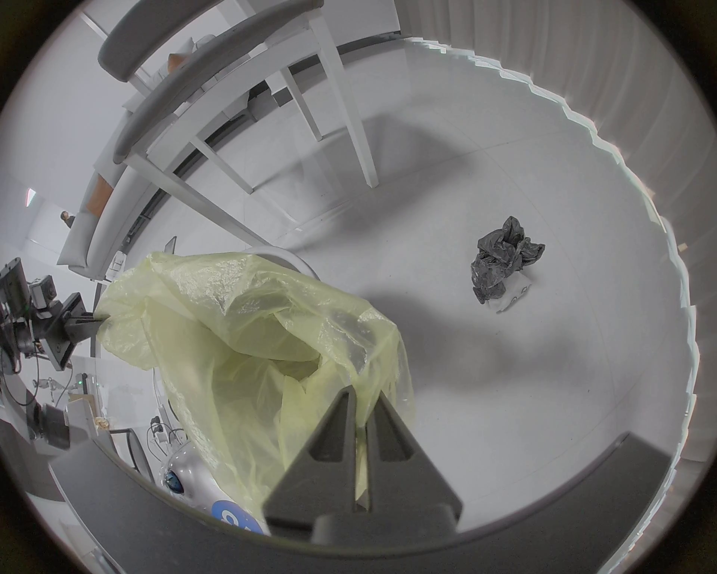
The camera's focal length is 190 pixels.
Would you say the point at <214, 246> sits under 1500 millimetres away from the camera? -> Yes
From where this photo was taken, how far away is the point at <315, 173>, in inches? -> 22.5 inches
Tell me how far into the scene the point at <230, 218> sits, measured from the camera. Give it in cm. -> 34.8 centimetres
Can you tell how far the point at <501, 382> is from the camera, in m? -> 0.302 metres
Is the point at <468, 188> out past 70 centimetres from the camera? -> No
